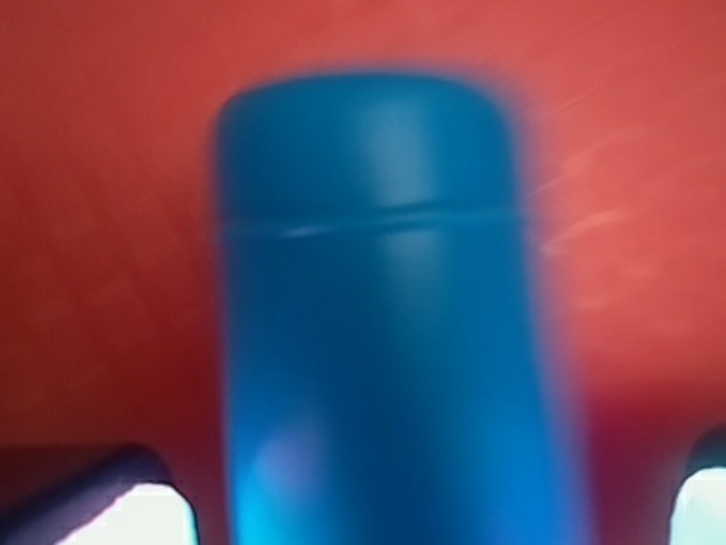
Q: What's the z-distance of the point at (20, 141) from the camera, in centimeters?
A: 10.4 cm
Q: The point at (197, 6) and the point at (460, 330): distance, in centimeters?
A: 7.1 cm
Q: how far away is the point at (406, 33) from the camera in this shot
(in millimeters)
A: 103 mm
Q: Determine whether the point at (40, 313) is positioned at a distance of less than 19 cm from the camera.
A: yes
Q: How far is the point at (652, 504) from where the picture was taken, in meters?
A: 0.101 m
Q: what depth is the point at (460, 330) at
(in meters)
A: 0.073 m
